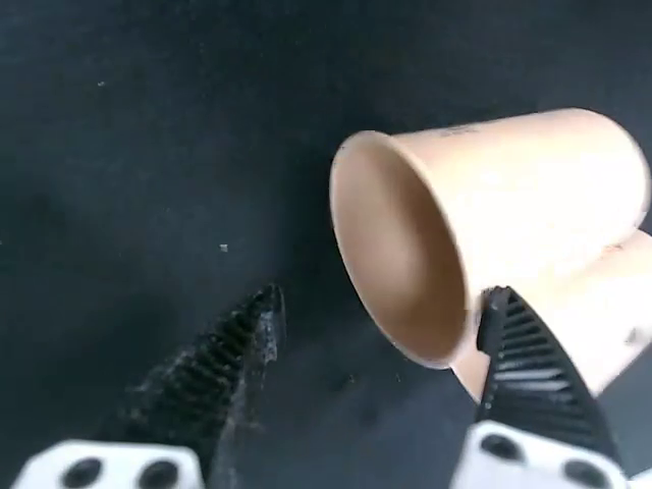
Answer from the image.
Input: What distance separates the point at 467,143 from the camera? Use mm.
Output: Estimated at 144 millimetres.
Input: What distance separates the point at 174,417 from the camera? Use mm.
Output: Estimated at 87 millimetres.
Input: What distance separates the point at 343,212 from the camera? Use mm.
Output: Estimated at 185 millimetres.
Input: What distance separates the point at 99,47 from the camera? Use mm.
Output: Estimated at 133 millimetres.
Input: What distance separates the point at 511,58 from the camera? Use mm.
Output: Estimated at 188 millimetres.
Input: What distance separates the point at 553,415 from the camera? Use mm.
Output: Estimated at 85 millimetres.
